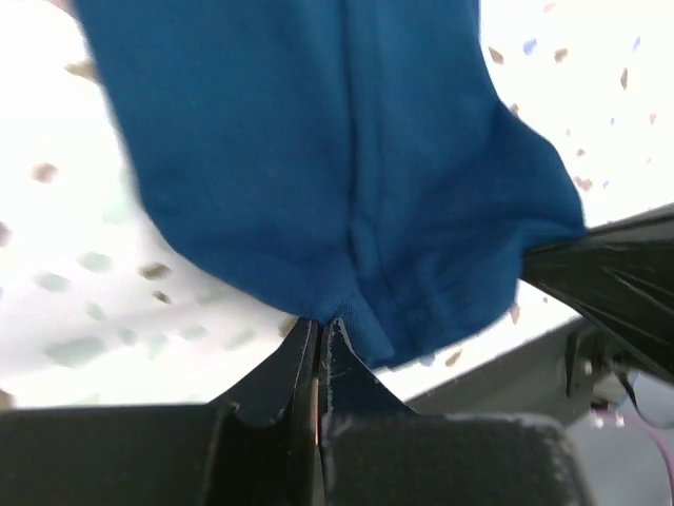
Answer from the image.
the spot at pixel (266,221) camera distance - 8 in
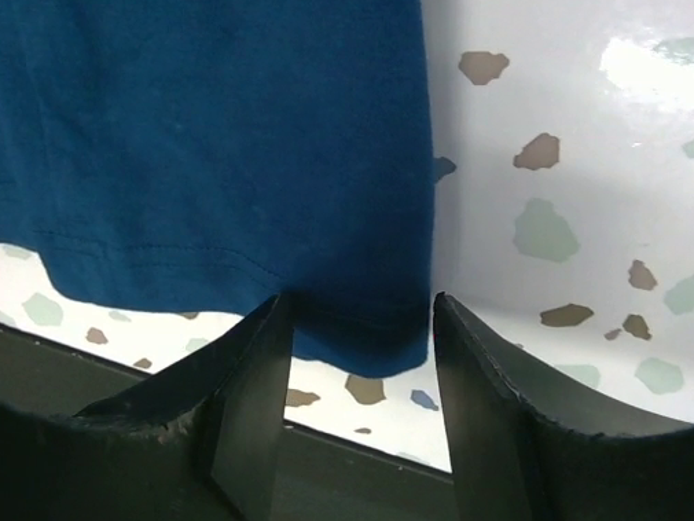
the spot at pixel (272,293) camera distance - 6 in
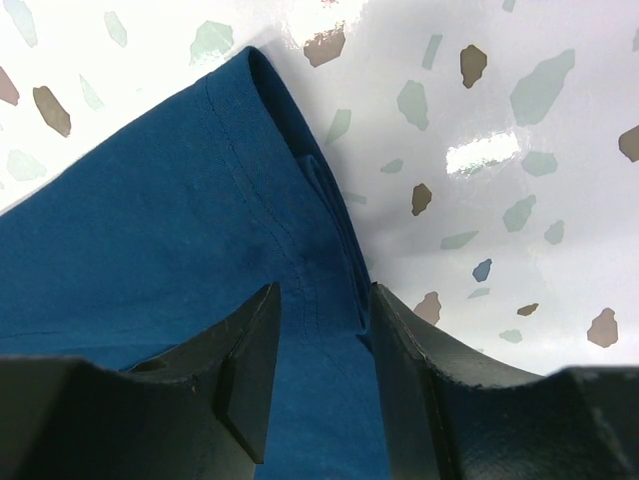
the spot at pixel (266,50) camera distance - 5 in
